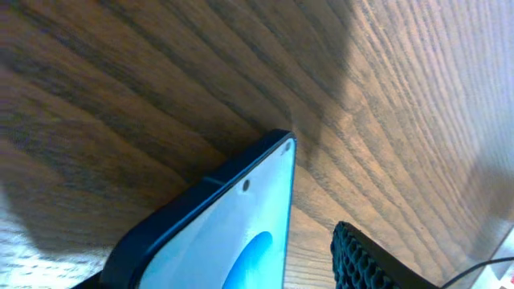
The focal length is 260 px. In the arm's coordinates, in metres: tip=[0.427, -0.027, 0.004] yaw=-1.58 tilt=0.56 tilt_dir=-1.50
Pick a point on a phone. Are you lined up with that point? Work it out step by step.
Phone: pixel (207, 243)
Spot straight below the gripper: (256, 236)
Offset right in the picture ≈ -0.022 m
Offset up in the picture ≈ 0.018 m, after correcting for the viewing angle (in raw pixels, the point is below the landing spot)
Picture right, in the arm's axes = (cos(yaw), sin(yaw)) = (cos(-1.58), sin(-1.58)) = (-0.009, -1.000)
Picture up, in the arm's axes = (-sin(yaw), cos(yaw)) = (1.000, -0.009)
Move = offset right × picture right + offset up × picture up = -0.022 × (-0.009, -1.000) + 0.018 × (1.000, -0.009) = (0.018, 0.022) m
Goal = tip + move = (0.427, -0.027) + (0.018, 0.022) = (0.445, -0.005) m
Distance to move = √(0.018² + 0.022²) = 0.028 m
Lined up (within 0.02 m)? 0.028 ≥ 0.02, so no
